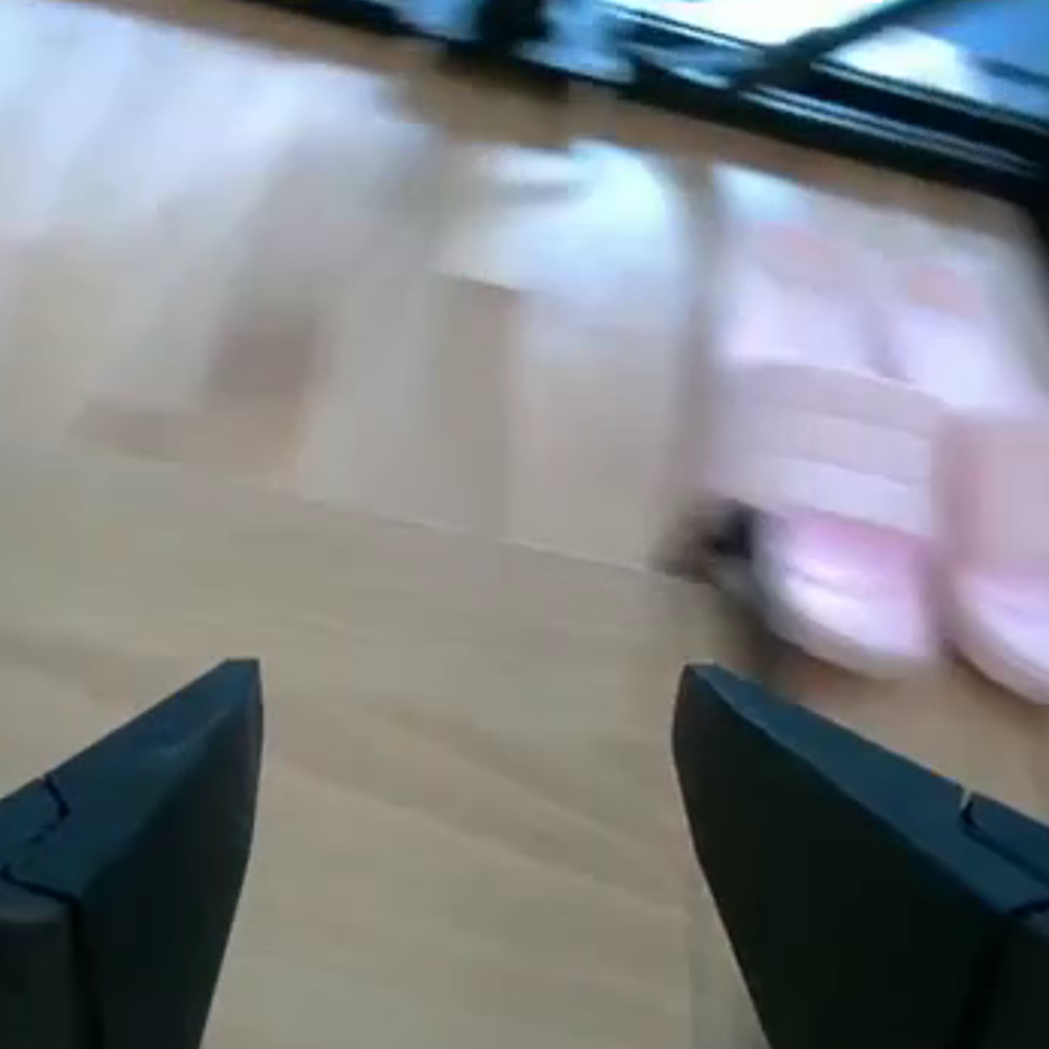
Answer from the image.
### If a marble started at the strap at <829, 442> and rolled straight toward the right edge of the photo, would it cross the photo's centre line?
Options: no | yes
no

### Pushing the strap at <829, 442> from its right side in the image, would it travel toward the edge or the middle of the photo?
Options: the edge | the middle
the middle

